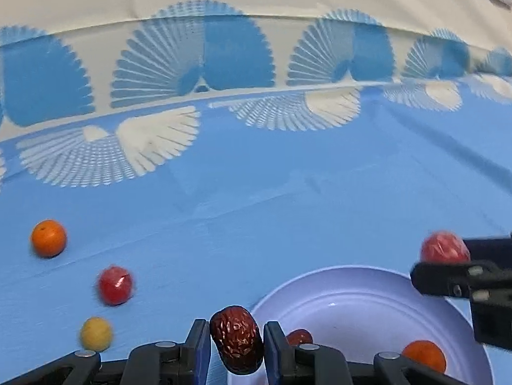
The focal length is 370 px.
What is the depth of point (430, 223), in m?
0.38
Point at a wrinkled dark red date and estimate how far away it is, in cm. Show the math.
Pixel: (234, 330)
Endpoints: (224, 309), (252, 372)
Size in the image = sqrt((252 - 224)^2 + (372 - 309)^2) = 69 px
Physical size: about 2.9 cm
Distance = focal length * physical size / size in the image = 370 * 2.9 / 69 = 15.6 cm
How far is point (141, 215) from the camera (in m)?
0.39
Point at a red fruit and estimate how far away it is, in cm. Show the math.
Pixel: (116, 283)
Endpoints: (115, 266), (115, 305)
Size in the image = 305 - 266 = 39 px
Physical size: about 3.4 cm
Distance = focal length * physical size / size in the image = 370 * 3.4 / 39 = 32.3 cm
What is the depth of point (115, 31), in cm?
45.0
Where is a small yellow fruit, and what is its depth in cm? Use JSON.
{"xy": [96, 330], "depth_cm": 26.6}
